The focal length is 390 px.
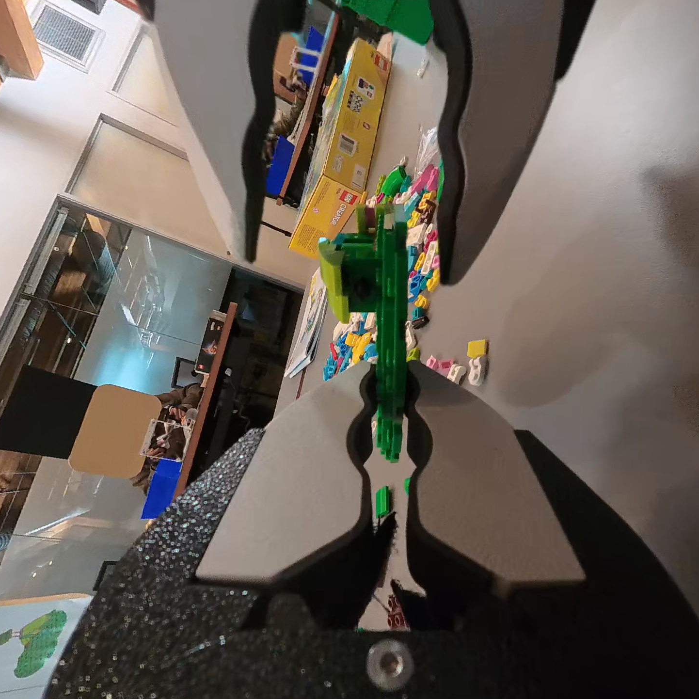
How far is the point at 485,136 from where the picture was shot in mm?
103

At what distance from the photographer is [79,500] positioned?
10.748ft

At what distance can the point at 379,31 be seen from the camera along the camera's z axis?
3210 mm

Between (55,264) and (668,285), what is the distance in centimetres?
453.4

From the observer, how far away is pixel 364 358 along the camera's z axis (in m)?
0.34

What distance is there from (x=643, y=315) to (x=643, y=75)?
0.347 ft

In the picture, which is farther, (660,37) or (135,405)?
(135,405)

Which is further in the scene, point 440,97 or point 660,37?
point 440,97

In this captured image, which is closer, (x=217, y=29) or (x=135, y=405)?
(x=217, y=29)

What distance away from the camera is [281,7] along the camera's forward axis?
0.11 meters

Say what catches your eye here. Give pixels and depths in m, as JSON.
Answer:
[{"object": "green Lego plate build", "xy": [391, 291], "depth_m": 0.105}, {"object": "yellow box", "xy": [348, 130], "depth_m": 0.585}, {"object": "yellow brick", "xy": [477, 346], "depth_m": 0.195}, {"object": "grey table", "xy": [626, 281], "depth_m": 0.132}]

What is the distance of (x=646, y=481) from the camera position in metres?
0.10

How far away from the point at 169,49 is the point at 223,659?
0.12 m

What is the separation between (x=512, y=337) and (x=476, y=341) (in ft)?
0.07

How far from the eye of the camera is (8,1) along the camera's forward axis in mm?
3504

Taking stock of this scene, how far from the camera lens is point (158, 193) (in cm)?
426.8

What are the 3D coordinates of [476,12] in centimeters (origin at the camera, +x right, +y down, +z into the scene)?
(2.9, -7.3, 9.3)

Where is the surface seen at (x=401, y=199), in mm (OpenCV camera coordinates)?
(51, -134, 378)
